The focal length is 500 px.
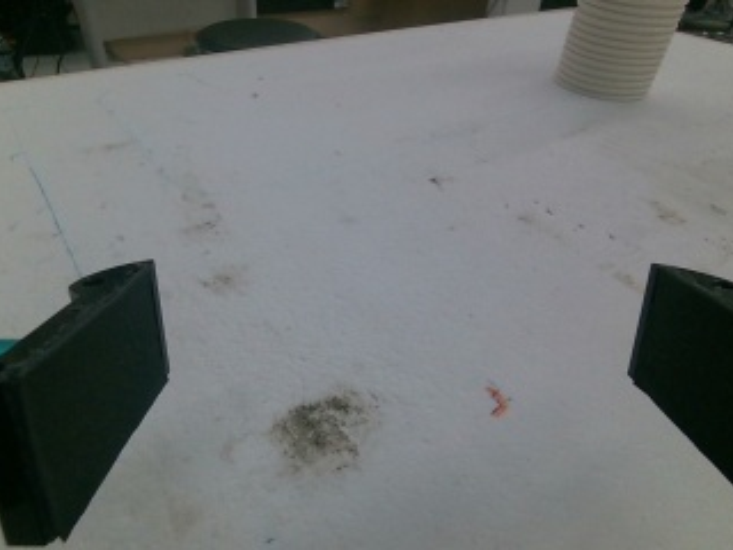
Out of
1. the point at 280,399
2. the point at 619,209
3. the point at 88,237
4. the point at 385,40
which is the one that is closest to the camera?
the point at 280,399

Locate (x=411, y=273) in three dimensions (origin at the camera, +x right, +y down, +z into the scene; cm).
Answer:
(1.8, 0.0, 20.0)

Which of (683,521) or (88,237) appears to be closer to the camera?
(683,521)

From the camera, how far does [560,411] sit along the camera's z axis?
153 mm

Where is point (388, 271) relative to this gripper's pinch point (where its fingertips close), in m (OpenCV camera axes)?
(0.002, -0.009, 0.086)

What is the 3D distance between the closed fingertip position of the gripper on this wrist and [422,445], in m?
0.05

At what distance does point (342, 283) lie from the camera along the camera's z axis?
19.2 centimetres

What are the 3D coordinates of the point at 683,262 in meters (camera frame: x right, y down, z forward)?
(0.139, -0.006, 0.221)

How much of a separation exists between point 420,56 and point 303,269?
12.63 inches

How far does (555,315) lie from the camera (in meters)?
0.19

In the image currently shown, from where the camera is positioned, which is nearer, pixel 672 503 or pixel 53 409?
pixel 53 409

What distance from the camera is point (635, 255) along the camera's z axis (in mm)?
222

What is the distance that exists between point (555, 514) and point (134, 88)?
347mm

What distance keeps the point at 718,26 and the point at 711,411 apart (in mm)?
4109

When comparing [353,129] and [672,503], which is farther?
[353,129]

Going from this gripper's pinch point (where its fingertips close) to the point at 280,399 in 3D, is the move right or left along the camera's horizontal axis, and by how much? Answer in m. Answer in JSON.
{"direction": "left", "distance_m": 0.032}

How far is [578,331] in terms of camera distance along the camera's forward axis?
0.595 ft

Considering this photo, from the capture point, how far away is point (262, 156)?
26.8 cm

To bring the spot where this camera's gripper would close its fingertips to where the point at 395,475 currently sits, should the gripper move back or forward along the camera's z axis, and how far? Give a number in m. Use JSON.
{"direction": "forward", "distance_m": 0.019}

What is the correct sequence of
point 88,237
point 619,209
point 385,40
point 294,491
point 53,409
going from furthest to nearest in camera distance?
point 385,40
point 619,209
point 88,237
point 294,491
point 53,409

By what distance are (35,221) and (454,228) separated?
0.18m

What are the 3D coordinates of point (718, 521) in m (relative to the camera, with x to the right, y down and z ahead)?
(0.091, 0.064, 0.131)

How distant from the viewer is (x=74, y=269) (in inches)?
7.33

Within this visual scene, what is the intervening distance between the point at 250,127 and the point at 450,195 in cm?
13.2

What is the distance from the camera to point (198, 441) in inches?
5.31

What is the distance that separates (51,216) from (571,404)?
21.8 centimetres

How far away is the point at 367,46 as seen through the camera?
1.483ft
